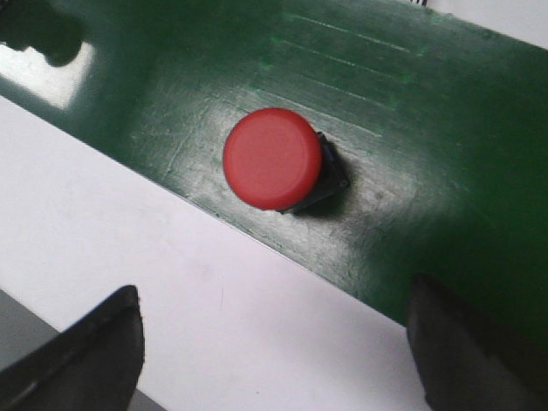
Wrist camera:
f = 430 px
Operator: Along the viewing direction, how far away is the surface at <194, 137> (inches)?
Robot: 9.8 in
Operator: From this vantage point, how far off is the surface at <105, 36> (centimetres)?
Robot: 27.1 cm
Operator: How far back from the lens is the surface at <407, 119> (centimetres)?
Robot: 21.8 cm
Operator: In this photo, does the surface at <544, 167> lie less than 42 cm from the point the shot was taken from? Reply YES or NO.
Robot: YES
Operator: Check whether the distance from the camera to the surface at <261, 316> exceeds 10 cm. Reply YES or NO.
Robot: YES
